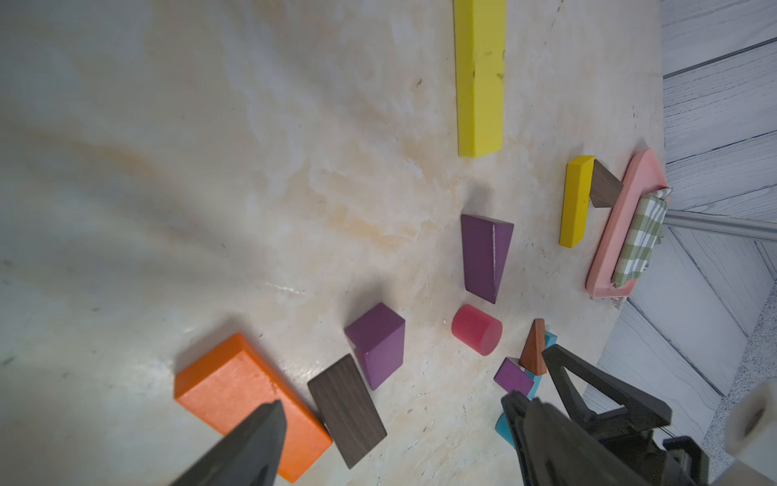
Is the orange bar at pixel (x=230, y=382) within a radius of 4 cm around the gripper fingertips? No
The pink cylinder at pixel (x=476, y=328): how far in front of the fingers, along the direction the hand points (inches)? It's 4.1 in.
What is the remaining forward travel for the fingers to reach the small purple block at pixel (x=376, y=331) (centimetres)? That'd be 5.9 cm.
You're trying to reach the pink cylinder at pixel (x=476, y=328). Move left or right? Right, as far as I can tell.
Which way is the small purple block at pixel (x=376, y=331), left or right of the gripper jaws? That's left.
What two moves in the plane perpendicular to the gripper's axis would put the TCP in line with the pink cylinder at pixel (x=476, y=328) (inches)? The gripper should go 2.4 in to the right and 2.1 in down.
